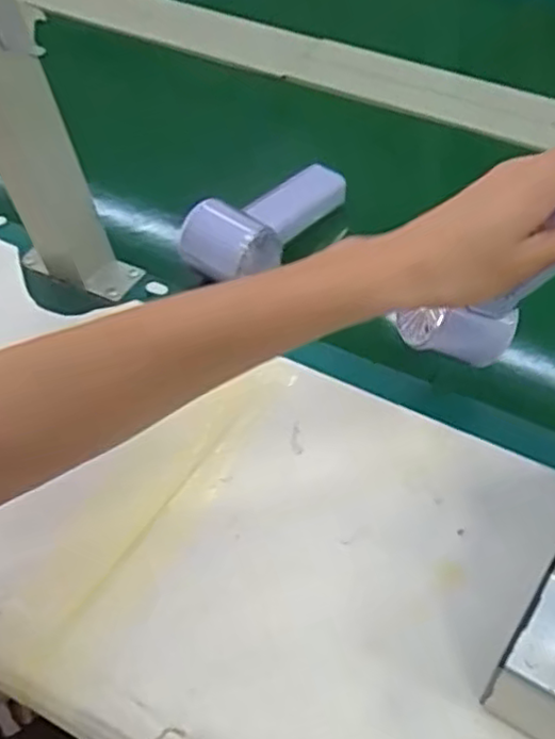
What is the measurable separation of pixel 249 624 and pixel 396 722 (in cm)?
10.2

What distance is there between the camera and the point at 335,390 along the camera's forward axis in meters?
0.492

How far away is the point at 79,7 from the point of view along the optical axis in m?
0.909

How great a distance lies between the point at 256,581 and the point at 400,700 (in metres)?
0.111

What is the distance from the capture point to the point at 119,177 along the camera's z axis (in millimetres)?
818

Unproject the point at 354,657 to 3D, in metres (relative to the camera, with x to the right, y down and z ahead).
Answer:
(0.043, 0.163, 0.374)

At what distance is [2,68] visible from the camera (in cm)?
47.6

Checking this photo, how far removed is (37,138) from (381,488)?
0.327 meters

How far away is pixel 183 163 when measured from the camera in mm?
815

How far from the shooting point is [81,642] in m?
0.401

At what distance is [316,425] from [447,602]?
152 millimetres

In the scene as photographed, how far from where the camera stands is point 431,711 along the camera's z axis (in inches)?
13.59

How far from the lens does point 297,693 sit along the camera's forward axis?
0.365 metres

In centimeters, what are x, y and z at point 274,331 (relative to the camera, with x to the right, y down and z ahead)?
(0.0, -1.7, 36.2)

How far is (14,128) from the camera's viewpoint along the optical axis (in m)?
0.515

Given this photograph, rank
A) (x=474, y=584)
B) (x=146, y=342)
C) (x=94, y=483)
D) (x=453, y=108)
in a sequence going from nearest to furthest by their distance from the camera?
(x=146, y=342)
(x=474, y=584)
(x=94, y=483)
(x=453, y=108)

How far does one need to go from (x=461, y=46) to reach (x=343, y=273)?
3.035 feet

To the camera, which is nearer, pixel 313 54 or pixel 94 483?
pixel 94 483

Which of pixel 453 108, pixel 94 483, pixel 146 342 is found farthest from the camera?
pixel 453 108

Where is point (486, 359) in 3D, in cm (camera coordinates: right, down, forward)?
(13.7, -0.5, 45.0)

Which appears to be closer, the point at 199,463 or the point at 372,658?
the point at 372,658

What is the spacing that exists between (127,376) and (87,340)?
0.98 inches
